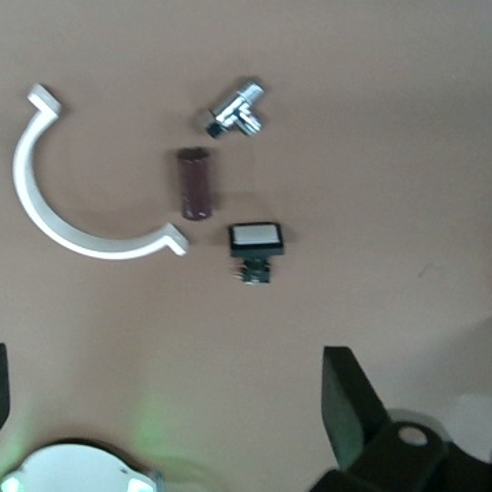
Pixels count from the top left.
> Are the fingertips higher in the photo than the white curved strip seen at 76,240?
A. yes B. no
B. no
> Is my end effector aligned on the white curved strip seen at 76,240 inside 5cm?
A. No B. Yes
A. No
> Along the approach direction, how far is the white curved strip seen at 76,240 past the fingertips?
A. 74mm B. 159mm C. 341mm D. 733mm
C. 341mm
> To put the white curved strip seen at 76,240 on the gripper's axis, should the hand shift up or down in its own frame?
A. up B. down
B. down
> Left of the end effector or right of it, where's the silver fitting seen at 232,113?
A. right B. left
A. right
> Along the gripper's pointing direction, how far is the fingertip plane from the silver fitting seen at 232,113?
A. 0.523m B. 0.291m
B. 0.291m
